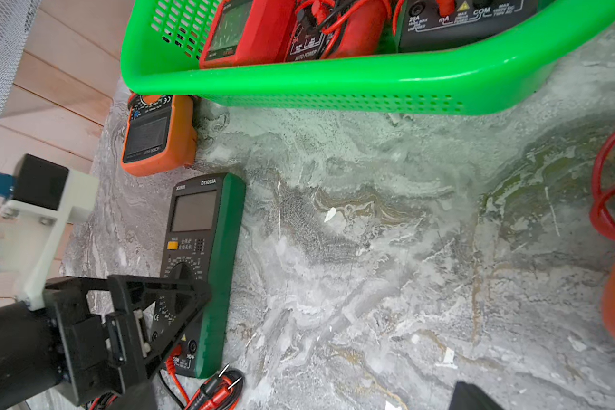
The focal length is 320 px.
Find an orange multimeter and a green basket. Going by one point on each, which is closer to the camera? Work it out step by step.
Orange multimeter: at (160, 138), depth: about 34.5 cm
Green basket: at (477, 79), depth: about 11.6 cm
Comparison: 11.6 < 34.5
Closer to the camera: green basket
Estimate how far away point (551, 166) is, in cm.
17.8
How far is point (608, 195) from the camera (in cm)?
14.9
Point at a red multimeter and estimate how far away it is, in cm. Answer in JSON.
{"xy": [255, 15], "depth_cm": 25.7}
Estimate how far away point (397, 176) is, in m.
0.229
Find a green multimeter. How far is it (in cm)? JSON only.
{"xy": [207, 197], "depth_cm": 30.4}
